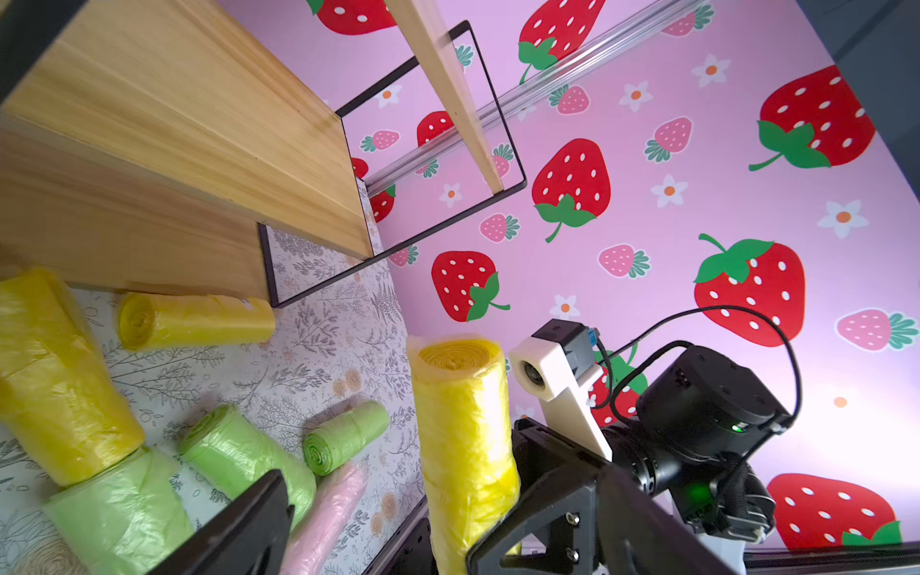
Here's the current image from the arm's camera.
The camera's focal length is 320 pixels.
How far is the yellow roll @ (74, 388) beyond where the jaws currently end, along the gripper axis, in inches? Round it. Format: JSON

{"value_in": 4}

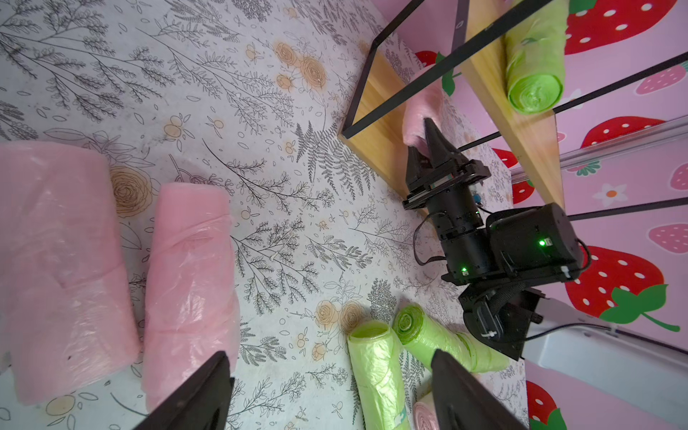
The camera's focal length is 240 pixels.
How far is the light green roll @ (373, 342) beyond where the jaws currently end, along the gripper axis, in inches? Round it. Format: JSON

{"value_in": 5}

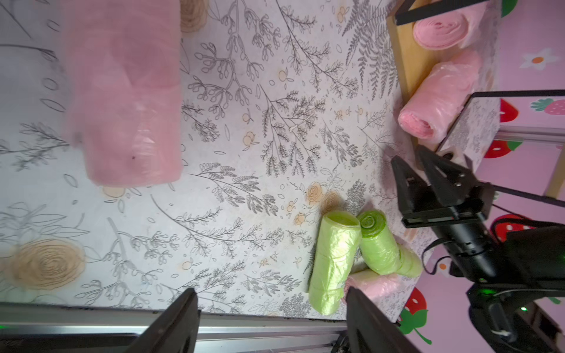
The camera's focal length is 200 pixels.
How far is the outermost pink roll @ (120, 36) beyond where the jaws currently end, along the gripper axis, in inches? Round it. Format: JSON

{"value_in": 2}

